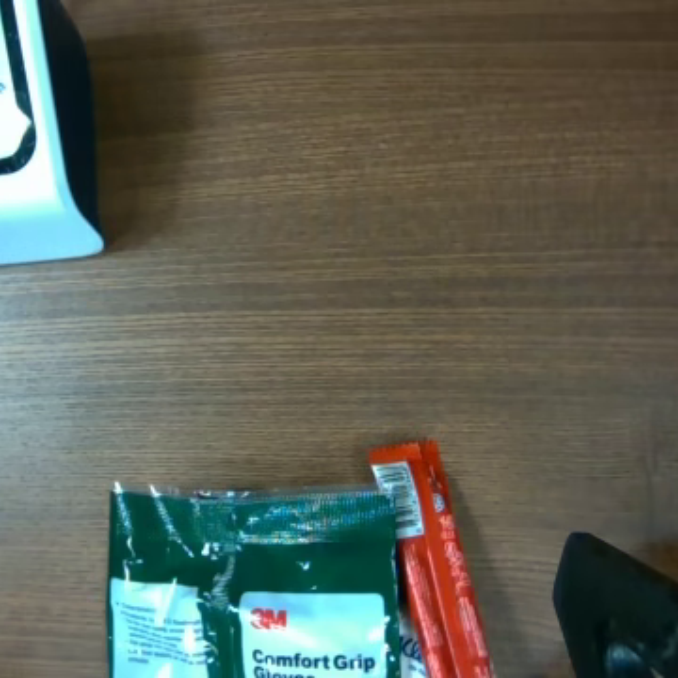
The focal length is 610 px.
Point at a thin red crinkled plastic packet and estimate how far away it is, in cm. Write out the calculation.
Pixel: (407, 464)
Edges: (403, 571), (461, 555)
Apparent span = √((461 − 403)² + (571 − 555)²) = 60 px
Real span ≈ 2.6 cm
Depth = focal length × real span ÷ apparent span = 610 × 2.6 ÷ 60 = 26.4 cm
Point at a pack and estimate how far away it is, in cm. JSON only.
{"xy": [253, 573], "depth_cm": 26.0}
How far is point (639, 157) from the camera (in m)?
0.28
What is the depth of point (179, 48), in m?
0.31
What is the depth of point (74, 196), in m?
0.26
